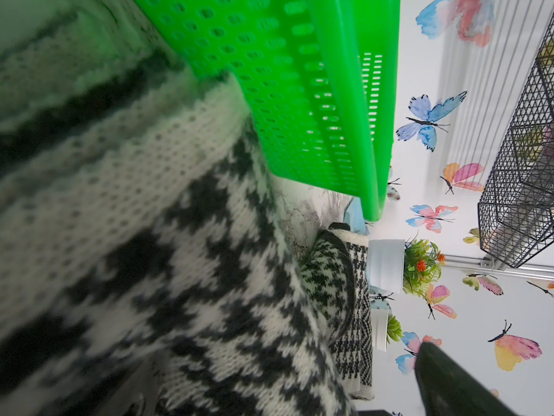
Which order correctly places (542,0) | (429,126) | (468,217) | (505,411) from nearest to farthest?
(505,411) < (542,0) < (429,126) < (468,217)

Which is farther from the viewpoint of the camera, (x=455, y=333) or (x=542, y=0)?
(x=455, y=333)

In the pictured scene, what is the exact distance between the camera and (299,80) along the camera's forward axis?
10.1 cm

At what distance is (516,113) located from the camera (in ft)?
1.413

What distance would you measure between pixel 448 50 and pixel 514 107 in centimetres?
15.6

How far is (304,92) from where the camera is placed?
10.6 centimetres

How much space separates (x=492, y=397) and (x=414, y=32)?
458 mm

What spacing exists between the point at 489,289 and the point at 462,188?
15.96 inches

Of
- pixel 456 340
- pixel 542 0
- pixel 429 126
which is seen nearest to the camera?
pixel 542 0

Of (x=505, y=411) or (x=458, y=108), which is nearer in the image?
(x=505, y=411)

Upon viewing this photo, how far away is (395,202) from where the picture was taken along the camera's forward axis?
0.719 meters

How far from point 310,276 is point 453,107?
39.6cm

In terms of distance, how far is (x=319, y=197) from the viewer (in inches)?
14.99

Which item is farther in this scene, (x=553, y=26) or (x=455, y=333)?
(x=455, y=333)

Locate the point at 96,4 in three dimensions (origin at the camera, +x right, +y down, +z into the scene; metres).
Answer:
(-0.070, -0.074, 0.102)

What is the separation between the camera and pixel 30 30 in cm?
8.7

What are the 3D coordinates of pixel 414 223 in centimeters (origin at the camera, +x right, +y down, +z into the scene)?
(41.4, 4.4, 77.3)

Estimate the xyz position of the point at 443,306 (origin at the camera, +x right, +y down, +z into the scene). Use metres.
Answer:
(0.532, 0.293, 0.822)

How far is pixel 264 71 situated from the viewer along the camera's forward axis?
0.348 ft

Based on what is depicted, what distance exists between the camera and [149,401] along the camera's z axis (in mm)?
80

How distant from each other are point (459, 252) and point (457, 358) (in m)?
0.292

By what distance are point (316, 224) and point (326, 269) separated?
0.070m

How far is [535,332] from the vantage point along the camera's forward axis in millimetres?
703
